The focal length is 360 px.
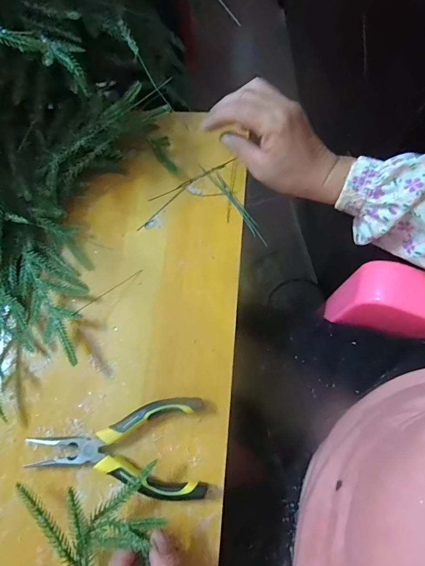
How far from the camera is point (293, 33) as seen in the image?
123.0 centimetres

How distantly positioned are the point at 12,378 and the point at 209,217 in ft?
0.83

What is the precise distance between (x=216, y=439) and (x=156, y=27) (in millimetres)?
473

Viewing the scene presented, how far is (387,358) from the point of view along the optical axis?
37.6 cm

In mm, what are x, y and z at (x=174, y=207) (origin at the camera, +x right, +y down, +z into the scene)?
(-42, -83, 400)

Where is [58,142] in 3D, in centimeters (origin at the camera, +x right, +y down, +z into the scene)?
(-16.2, -14.8, 38.1)

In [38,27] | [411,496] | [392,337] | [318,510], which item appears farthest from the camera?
[392,337]

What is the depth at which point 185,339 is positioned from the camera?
1.152 ft

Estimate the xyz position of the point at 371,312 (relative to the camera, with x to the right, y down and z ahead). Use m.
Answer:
(0.163, 0.030, 0.370)

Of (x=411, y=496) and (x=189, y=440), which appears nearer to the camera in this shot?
(x=411, y=496)

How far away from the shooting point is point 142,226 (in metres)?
0.40

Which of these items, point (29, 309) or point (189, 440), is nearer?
point (189, 440)

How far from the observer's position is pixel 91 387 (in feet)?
1.13

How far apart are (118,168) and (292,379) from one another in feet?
1.02

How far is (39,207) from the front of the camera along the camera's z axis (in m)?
0.38

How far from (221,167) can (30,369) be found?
0.966ft

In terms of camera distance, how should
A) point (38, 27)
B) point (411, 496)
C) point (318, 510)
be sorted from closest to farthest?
point (411, 496) → point (318, 510) → point (38, 27)

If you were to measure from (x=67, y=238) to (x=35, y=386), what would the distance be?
0.507 ft

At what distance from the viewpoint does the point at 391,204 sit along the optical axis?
304mm

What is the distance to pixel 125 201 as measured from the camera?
0.41 m

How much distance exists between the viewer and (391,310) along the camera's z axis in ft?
1.18

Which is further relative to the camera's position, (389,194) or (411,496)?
(389,194)

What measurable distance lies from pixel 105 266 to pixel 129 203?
0.08 m
